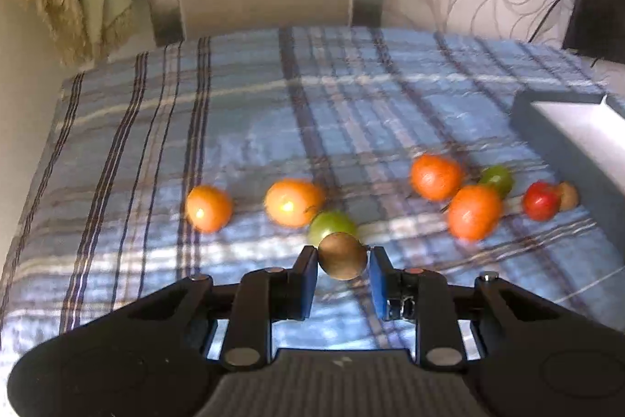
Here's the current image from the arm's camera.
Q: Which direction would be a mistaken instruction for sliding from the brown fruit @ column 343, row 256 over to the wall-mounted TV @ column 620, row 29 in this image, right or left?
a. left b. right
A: a
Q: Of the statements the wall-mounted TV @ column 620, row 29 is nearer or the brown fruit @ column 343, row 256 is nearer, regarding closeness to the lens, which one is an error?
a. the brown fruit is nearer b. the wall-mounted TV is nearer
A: b
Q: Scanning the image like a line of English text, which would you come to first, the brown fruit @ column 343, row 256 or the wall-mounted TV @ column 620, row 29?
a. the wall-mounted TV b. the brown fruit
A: b
